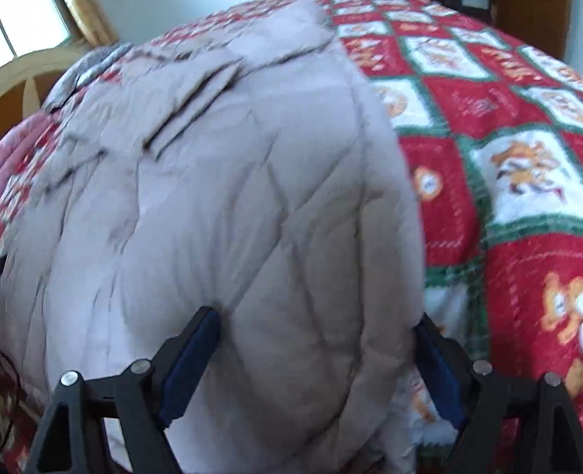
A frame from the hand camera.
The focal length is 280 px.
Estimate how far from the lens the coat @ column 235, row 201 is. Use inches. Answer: approximately 5.3 inches
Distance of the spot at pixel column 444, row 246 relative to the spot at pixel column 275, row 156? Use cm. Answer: approximately 10.1 centimeters
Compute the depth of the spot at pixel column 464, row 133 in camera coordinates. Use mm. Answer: approximately 155 millimeters
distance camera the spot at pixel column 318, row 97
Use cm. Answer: approximately 17.1 centimeters
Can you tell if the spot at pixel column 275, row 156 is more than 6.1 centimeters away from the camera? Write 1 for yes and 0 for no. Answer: 1
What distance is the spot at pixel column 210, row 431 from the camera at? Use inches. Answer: approximately 3.5 inches
